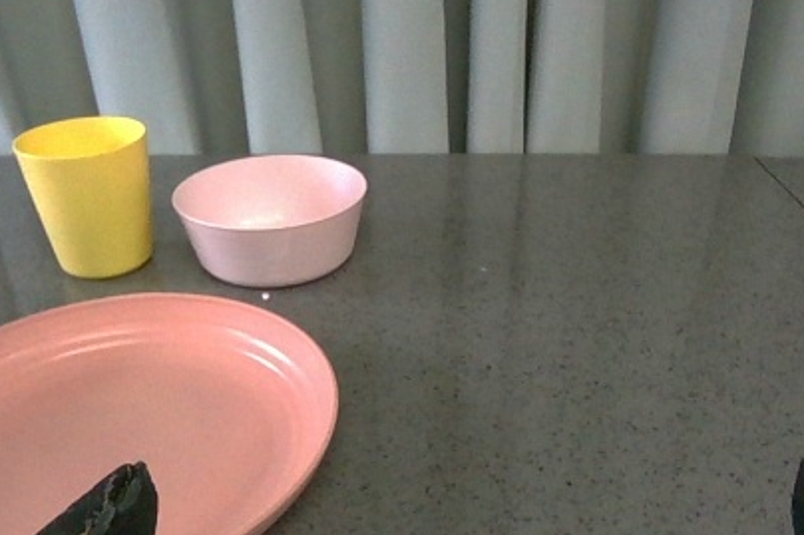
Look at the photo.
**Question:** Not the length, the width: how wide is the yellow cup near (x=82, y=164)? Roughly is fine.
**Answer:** 7 centimetres

